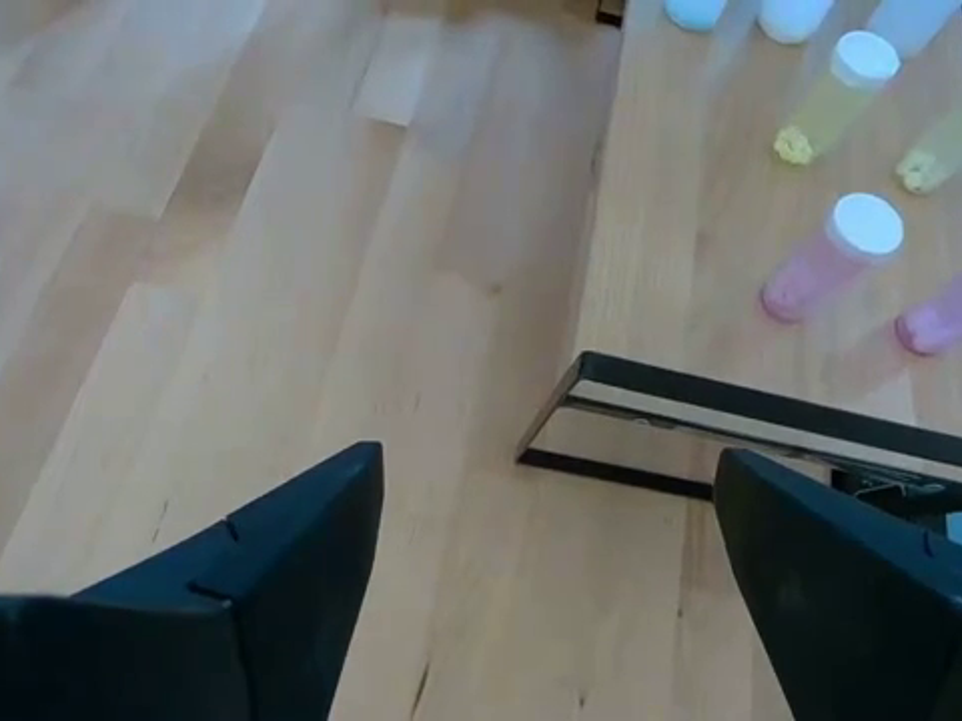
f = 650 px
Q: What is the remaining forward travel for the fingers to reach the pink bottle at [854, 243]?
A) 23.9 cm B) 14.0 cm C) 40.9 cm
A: B
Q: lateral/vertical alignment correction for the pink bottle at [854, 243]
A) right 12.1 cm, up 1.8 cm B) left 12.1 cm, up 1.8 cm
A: A
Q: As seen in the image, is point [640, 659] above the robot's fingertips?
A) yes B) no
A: B
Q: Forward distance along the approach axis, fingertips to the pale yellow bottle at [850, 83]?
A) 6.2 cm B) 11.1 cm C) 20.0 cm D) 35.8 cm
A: C
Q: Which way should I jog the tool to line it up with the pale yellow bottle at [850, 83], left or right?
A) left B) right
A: B
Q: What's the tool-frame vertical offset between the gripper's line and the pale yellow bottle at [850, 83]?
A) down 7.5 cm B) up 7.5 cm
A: B
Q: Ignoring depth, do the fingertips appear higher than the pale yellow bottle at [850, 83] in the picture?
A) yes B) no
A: B
